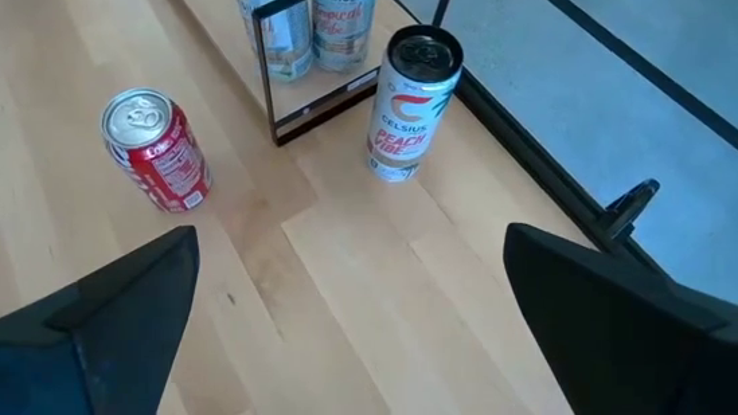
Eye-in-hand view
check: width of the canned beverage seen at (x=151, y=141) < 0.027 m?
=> No.
